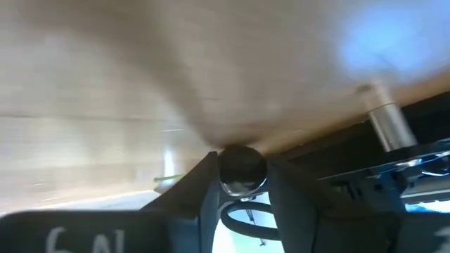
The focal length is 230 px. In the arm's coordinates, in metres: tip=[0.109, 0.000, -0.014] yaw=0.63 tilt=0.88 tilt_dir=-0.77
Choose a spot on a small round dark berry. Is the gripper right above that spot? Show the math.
Small round dark berry: pixel (242, 171)
Spot straight below the gripper: (247, 165)
Gap right in the picture ≈ -0.003 m
Gap up in the picture ≈ 0.002 m
Picture right, in the arm's axes = (cos(yaw), sin(yaw)) = (cos(0.63), sin(0.63)) = (0.808, 0.589)
Picture up, in the arm's axes = (-sin(yaw), cos(yaw)) = (-0.589, 0.808)
Move = gap right × picture right + gap up × picture up = -0.003 × (0.808, 0.589) + 0.002 × (-0.589, 0.808) = (-0.004, 0.000) m
Target = tip + move = (0.109, 0.000) + (-0.004, 0.000) = (0.105, 0.000) m
Distance to move = √((-0.004)² + 0.000²) = 0.004 m
Lined up (within 0.02 m)? 0.004 < 0.02, so yes
